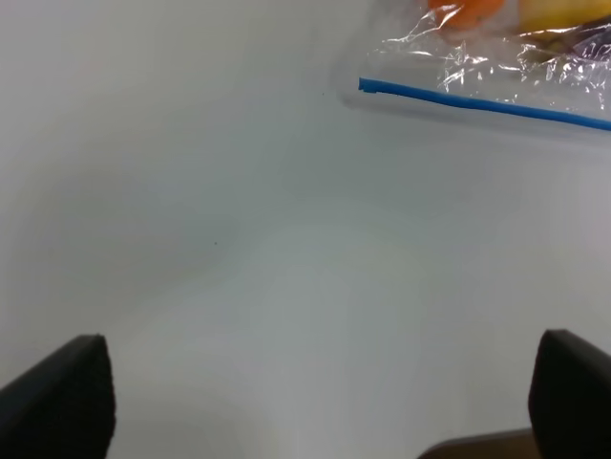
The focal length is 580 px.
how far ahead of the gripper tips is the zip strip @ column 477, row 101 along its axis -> Around 368 millimeters
